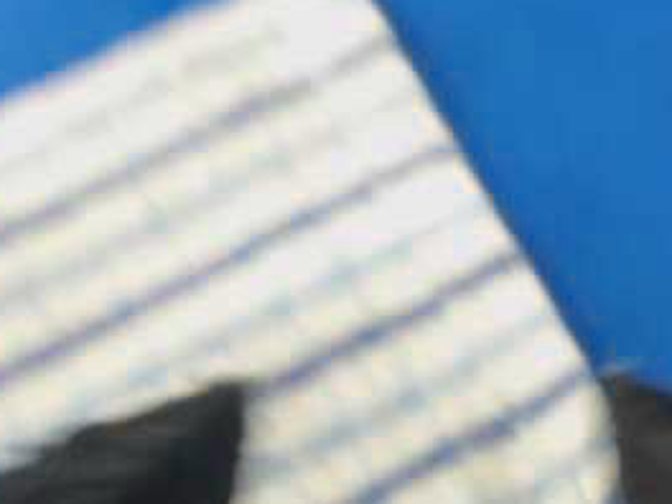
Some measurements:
From where this photo was taken, how far away is pixel <619, 273>? Use inches. A rough figure will do. Use a full sentence. Answer: The camera depth at pixel <619, 273> is 12 in.
Distance of the towel at <148, 263> from the lens? Use inches. A rough figure will do. Use a full sentence. Answer: The image puts the towel at <148, 263> at a depth of 12 in.
Estimate the true distance between pixel <327, 143> and pixel <413, 416>. Use inches. A rough figure will do. Use a full sentence. Answer: A string stretched from pixel <327, 143> to pixel <413, 416> would measure 2 in.
what is distance of pixel <327, 143> to the camera
Use inches. A rough figure will do. Use a full sentence. Answer: The distance between the lens and pixel <327, 143> is 13 in.
How far from the camera would you say pixel <52, 370> is? Use inches. A rough figure will do. Use a full sentence. Answer: The camera sees pixel <52, 370> at a depth of 12 in.
What's the depth to pixel <561, 497>? Use inches. A rough figure will do. Use a full sentence. Answer: The camera depth at pixel <561, 497> is 11 in.
Range to pixel <434, 347>? Use inches. A rough figure will do. Use a full sentence. Answer: Pixel <434, 347> appears at a camera distance of 12 in.
What's the camera's distance to pixel <413, 416>? Use inches. A rough figure will do. Use a full sentence. Answer: Pixel <413, 416> appears at a camera distance of 12 in.
